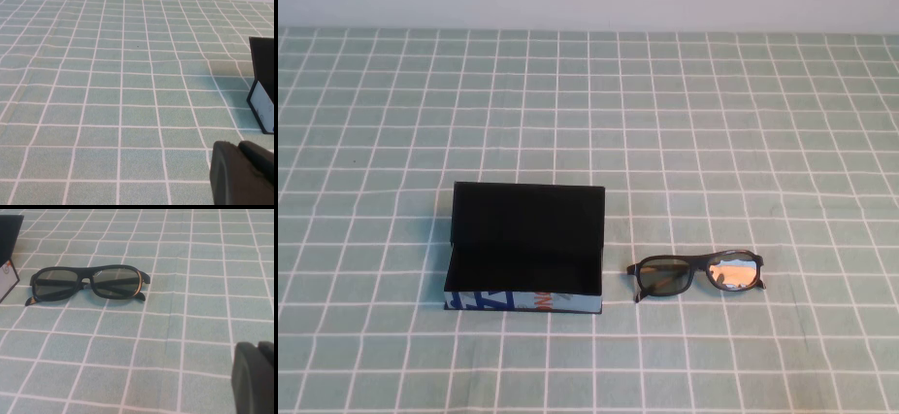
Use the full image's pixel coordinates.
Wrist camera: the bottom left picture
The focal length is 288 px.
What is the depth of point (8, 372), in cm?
29.0
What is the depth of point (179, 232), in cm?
49.1
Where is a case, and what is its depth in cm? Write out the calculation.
Pixel: (4, 248)
Edge pixels: (10, 214), (10, 292)
Size in the image = 292 - 214 = 78 px
Real size ~ 10.3 cm
Distance = focal length * real size / size in the image = 288 * 10.3 / 78 = 38.0 cm
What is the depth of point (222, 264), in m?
0.41
